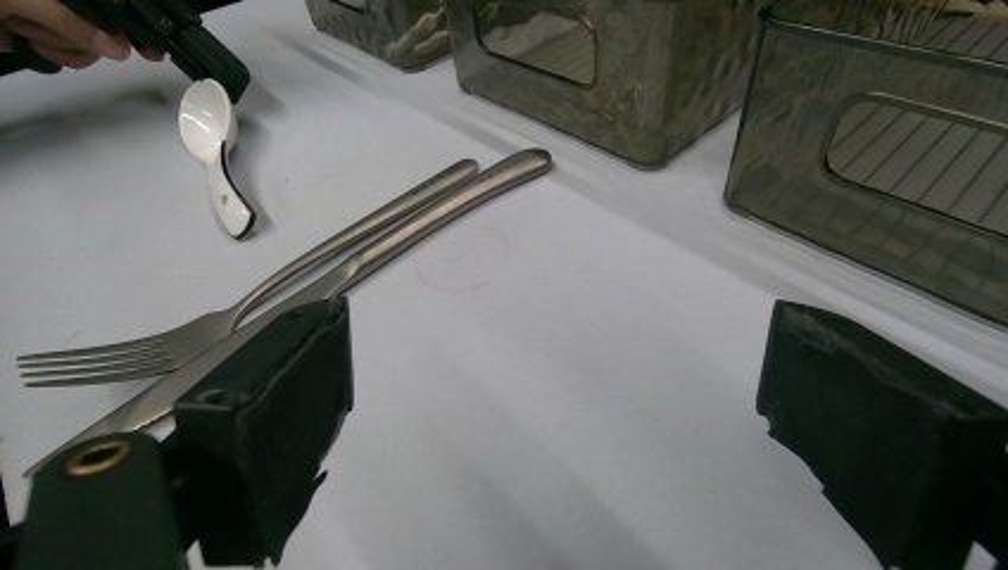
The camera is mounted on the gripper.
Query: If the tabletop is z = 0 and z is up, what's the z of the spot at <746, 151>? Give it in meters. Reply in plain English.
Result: Measured up from the tabletop, the spot at <746, 151> is at 0.028 metres.
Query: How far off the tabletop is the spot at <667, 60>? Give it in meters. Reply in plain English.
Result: Relative to the tabletop, the height of the spot at <667, 60> is 0.050 metres.
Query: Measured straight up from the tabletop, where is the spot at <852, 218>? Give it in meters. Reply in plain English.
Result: Measured up from the tabletop, the spot at <852, 218> is at 0.019 metres.
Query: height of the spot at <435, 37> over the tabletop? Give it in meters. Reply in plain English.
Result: Measured up from the tabletop, the spot at <435, 37> is at 0.016 metres.
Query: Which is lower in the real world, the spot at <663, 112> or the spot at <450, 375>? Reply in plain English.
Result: Of the spot at <663, 112> and the spot at <450, 375>, the spot at <450, 375> is lower.
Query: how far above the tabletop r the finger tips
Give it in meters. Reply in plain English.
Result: To bring its tips level with the tabletop, the hand must descend 0.058 metres.
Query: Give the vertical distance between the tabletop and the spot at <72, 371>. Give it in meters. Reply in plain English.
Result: The spot at <72, 371> is 0.020 metres above the tabletop.
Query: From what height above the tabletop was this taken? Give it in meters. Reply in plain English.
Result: The lens's height over the tabletop is 0.144 metres.
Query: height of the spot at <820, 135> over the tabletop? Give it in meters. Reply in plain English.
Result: The spot at <820, 135> is 0.044 metres above the tabletop.
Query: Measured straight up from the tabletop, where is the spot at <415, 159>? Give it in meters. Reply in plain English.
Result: Relative to the tabletop, the height of the spot at <415, 159> is 0.000 metres.
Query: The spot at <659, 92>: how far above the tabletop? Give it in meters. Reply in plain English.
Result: The spot at <659, 92> is 0.037 metres above the tabletop.
